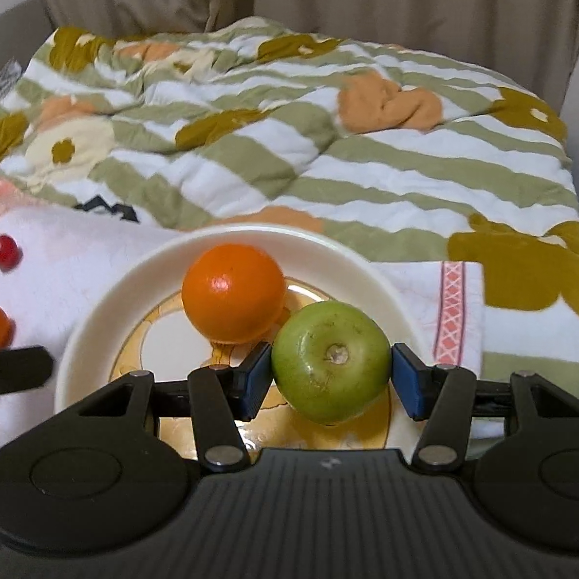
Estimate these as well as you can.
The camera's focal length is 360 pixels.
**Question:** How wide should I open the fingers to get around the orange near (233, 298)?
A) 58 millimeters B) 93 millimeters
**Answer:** A)

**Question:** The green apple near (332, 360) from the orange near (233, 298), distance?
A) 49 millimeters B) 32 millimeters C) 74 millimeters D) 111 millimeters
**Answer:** C)

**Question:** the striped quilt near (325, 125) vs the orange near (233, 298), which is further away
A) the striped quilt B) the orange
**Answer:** A)

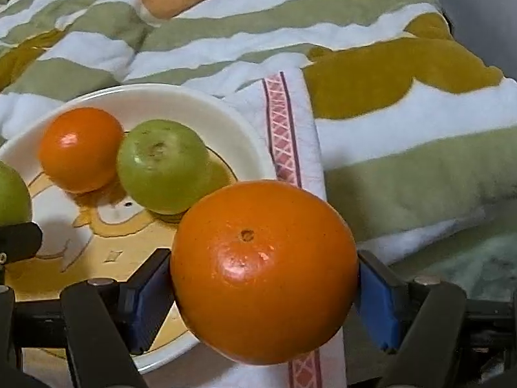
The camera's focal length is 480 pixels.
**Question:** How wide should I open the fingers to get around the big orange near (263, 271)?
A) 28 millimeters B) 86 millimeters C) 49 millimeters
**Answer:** C)

